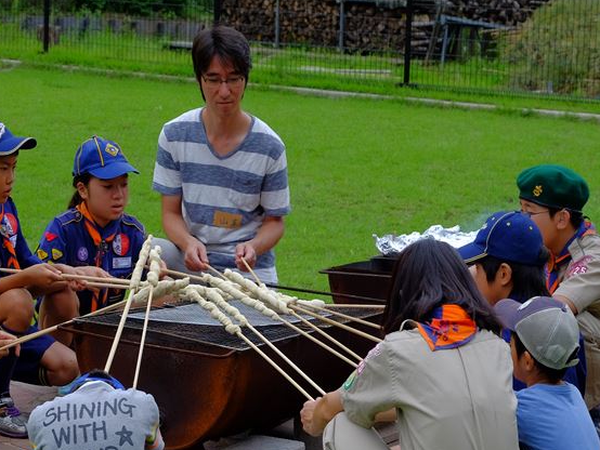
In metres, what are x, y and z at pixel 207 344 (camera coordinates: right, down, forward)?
(-0.34, 0.44, 4.77)

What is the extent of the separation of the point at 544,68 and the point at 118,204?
445 inches

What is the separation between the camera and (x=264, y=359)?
189 inches

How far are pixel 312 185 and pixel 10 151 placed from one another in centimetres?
522

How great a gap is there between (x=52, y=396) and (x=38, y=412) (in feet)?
7.33

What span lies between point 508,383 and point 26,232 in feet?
17.4

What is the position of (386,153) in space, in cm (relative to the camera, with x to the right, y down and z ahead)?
(78, -65, 1194)

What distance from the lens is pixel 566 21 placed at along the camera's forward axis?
16513 millimetres

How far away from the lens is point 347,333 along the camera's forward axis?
544 cm

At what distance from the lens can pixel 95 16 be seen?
1827 cm

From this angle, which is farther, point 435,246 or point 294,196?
point 294,196

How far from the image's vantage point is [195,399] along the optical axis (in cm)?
481

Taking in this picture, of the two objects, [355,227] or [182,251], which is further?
[355,227]

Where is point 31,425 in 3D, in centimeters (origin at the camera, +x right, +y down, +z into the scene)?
(-80, 60, 391)

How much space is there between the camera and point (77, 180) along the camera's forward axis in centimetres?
596

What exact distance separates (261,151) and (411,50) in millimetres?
10903

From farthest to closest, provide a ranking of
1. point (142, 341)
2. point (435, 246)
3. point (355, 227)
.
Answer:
point (355, 227) > point (142, 341) > point (435, 246)

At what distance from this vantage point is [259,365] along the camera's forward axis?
15.9 ft

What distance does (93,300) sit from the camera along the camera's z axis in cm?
586

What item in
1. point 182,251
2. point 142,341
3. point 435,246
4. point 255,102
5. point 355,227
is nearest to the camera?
point 435,246

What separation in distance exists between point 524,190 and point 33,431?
2.44 m

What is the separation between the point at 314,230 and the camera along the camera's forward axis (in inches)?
357

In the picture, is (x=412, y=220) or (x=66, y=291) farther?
(x=412, y=220)
